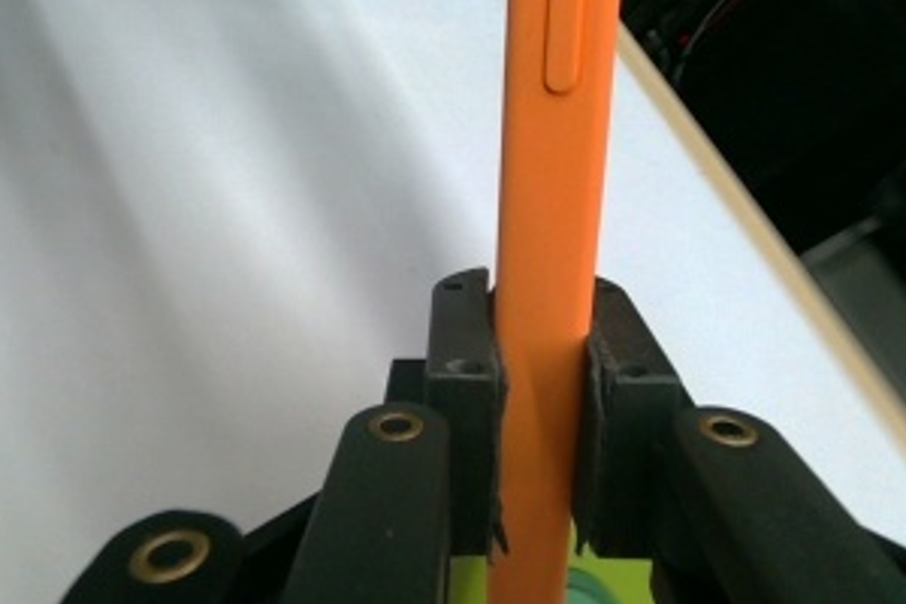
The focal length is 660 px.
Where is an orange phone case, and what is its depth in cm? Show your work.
Position in the image: (551, 215)
Edge pixels: (499, 266), (595, 271)
Span in pixels = √((595 − 499)² + (271 − 266)²) = 96 px
Real span ≈ 1.1 cm
Distance = focal length × real span ÷ span in pixels = 660 × 1.1 ÷ 96 = 7.6 cm
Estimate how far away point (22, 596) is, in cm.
11.8
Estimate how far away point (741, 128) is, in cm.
143.4
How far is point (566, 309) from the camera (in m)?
0.08
